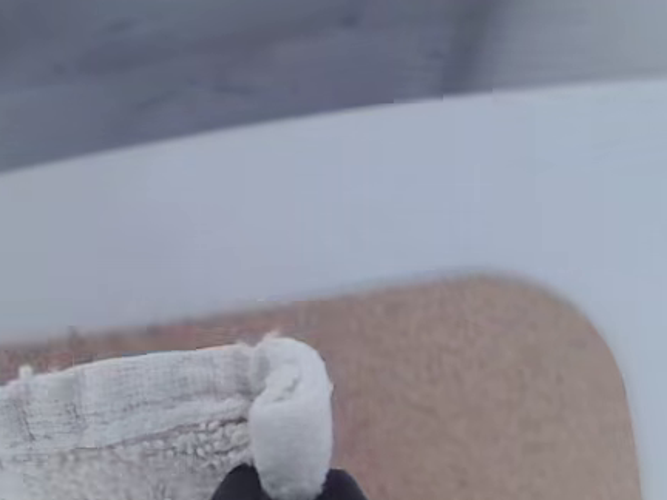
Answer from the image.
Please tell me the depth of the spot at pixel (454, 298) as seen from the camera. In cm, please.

23.9

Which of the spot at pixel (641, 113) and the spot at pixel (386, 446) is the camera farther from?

spot at pixel (641, 113)

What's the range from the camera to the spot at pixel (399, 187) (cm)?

25.2

